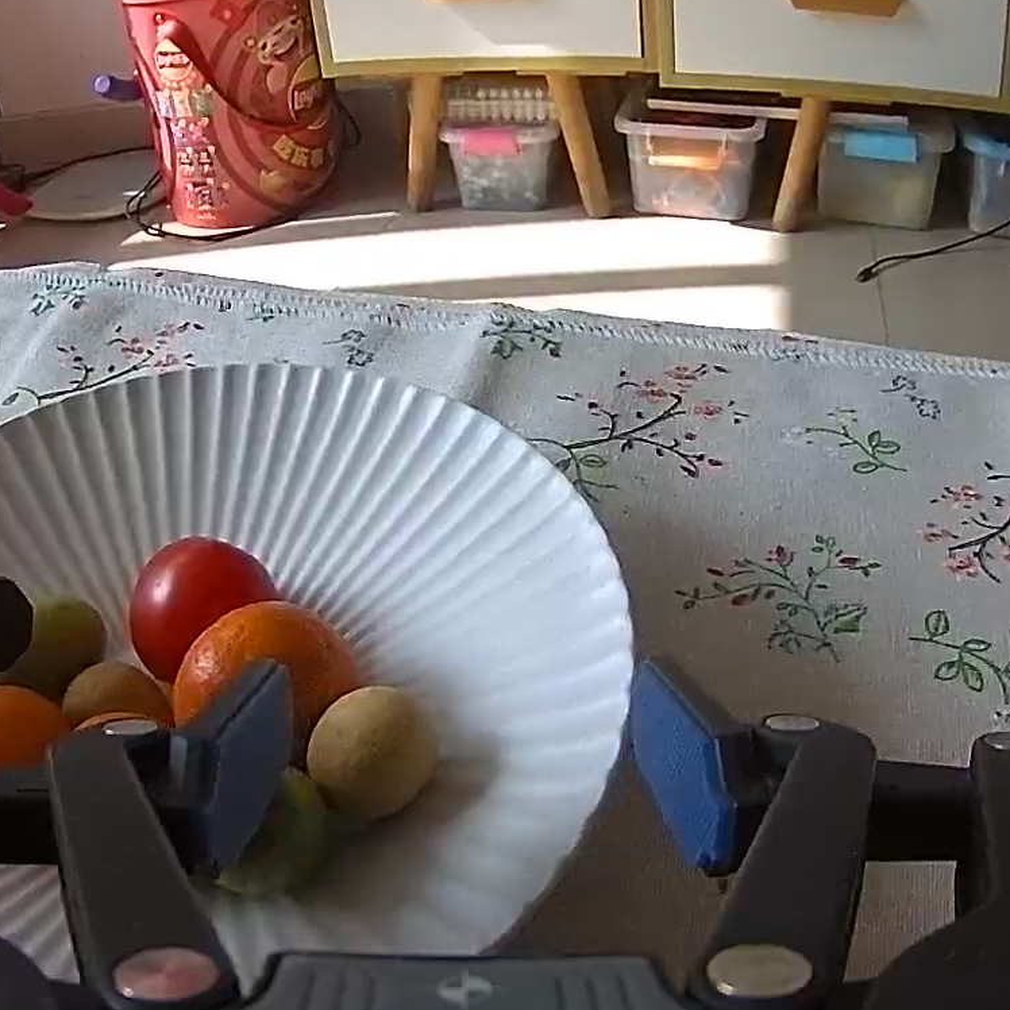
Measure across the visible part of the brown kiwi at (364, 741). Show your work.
Actual size ≈ 2.6 cm
Edges: (343, 696), (398, 814)
Size in the image = √((398 − 343)² + (814 − 696)²) = 130 px
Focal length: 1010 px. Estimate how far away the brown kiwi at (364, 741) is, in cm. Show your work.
Depth = focal length × actual size ÷ size in the image = 1010 × 2.6 ÷ 130 = 20.2 cm
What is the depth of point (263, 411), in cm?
28.4
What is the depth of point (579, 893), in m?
0.20
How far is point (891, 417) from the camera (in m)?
0.32
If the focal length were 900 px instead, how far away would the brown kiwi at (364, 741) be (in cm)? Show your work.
Depth = focal length × actual size ÷ size in the image = 900 × 2.6 ÷ 130 = 18.0 cm
